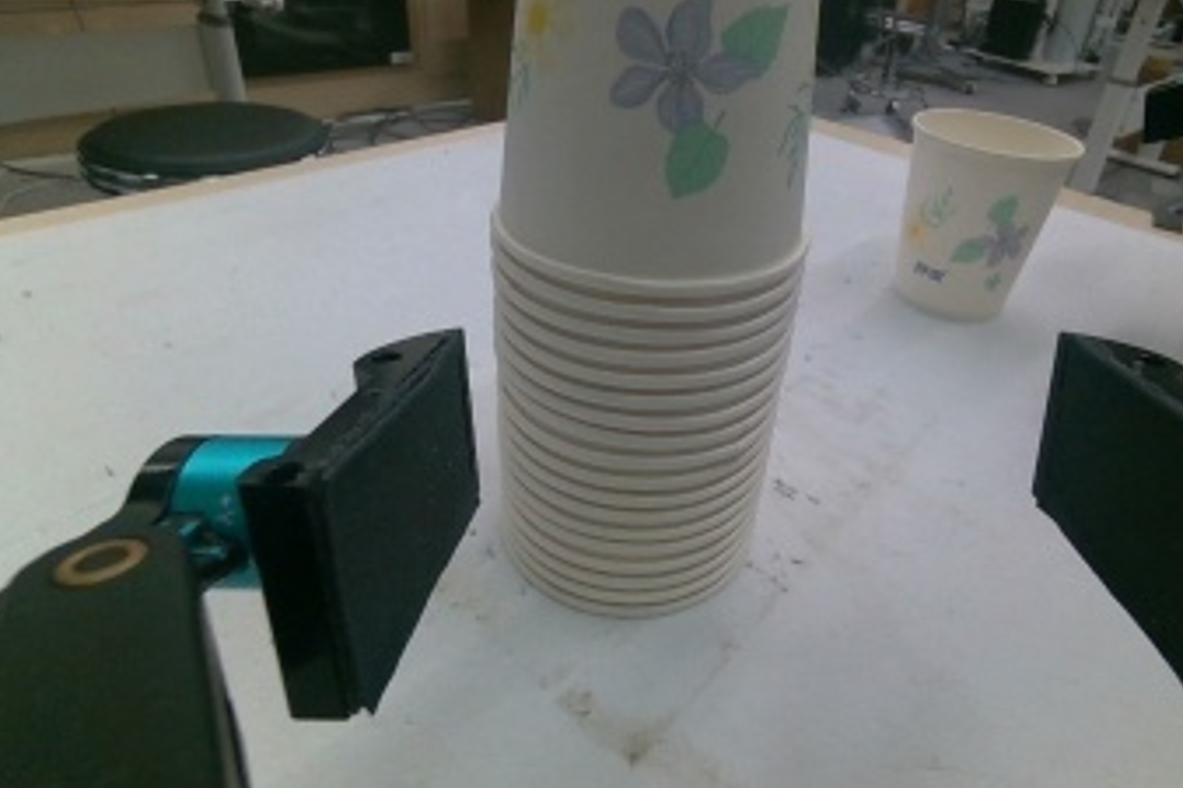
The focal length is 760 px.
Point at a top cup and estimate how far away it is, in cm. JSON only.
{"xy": [659, 78], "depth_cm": 13.2}
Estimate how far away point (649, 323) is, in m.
0.152
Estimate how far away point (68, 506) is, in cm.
20.8
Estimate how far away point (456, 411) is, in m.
0.099
